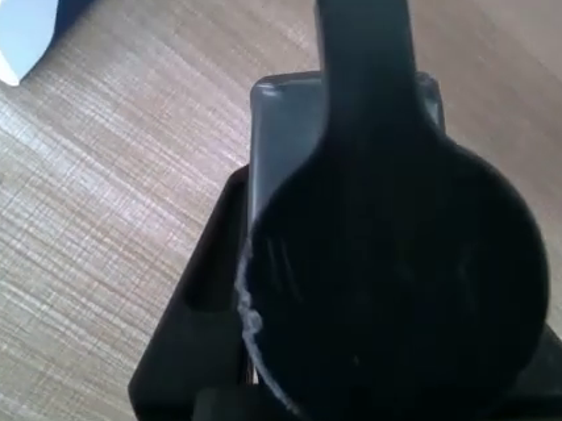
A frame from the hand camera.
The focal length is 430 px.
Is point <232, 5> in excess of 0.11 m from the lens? Yes
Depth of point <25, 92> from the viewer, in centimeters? 20.3 cm
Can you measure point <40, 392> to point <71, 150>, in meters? 0.111 m
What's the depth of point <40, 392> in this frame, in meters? 0.194 m
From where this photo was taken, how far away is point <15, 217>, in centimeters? 19.7 cm
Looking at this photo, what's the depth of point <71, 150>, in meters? 0.206 m
